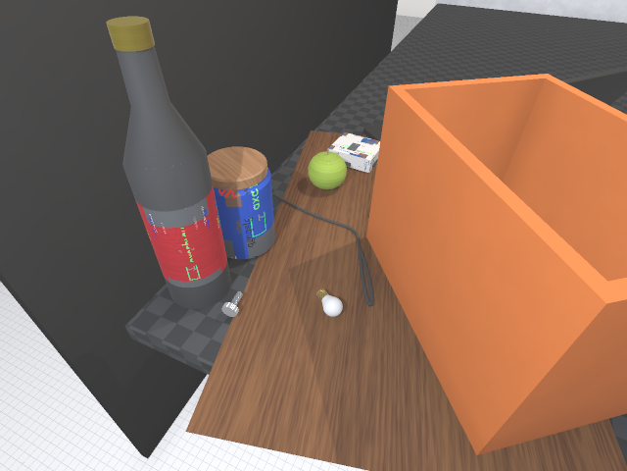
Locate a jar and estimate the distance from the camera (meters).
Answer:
(243, 200), 0.449 meters

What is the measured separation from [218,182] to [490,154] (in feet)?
1.133

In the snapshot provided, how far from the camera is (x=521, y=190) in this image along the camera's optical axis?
498mm

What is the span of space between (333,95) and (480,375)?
1255 millimetres

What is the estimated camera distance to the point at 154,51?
298 millimetres

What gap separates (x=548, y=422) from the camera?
0.325 meters

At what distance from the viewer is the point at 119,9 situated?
1.729 ft

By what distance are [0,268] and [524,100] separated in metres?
0.677

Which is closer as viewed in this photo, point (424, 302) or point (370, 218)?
point (424, 302)

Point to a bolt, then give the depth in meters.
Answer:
(232, 306), 0.439 meters

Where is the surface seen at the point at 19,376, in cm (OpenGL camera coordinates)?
(-84.3, -40.2, -108.7)

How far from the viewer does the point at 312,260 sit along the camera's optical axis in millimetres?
521

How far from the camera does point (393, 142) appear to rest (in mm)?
420

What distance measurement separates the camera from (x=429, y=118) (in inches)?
13.92

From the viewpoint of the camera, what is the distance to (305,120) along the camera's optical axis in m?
1.226

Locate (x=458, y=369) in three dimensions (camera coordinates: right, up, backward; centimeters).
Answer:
(13.4, -12.4, -35.3)

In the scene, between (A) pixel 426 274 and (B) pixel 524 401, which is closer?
(B) pixel 524 401

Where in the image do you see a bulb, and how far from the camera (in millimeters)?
(330,303), 439 millimeters

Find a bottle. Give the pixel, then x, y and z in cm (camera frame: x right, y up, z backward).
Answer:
(169, 176), at (-12.6, 5.2, -33.5)

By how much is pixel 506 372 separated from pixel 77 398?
1.148 metres

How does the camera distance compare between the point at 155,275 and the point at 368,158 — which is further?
the point at 155,275
